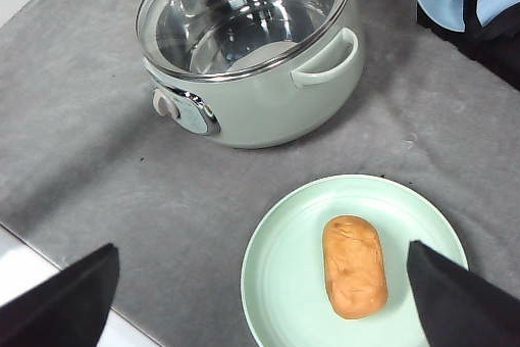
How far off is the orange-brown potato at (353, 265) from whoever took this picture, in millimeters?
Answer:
390 mm
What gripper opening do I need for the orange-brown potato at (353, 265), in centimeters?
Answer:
5.1 cm
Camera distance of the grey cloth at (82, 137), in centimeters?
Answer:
63.4 cm
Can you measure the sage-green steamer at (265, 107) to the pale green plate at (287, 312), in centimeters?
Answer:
19.4 cm
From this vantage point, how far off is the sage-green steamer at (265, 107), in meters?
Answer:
0.455 m
